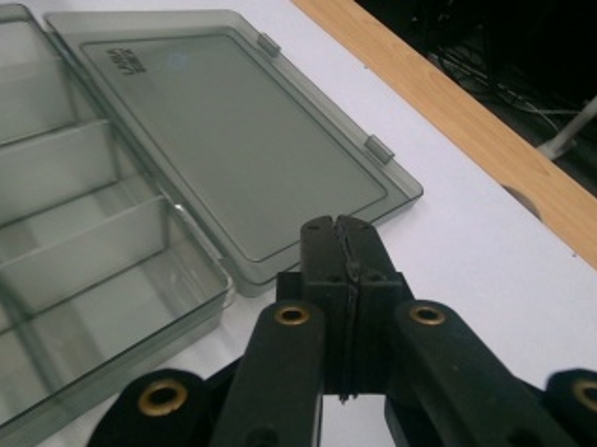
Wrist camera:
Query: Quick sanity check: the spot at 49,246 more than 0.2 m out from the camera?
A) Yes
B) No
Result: B
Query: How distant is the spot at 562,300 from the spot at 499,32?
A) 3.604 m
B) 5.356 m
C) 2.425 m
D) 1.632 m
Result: D
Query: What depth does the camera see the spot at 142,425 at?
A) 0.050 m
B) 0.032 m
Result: A
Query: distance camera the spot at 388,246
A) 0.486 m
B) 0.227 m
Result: B
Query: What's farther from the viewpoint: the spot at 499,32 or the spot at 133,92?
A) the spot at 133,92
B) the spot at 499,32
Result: B
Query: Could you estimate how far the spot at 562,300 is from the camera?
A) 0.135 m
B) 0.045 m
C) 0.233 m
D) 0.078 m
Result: C
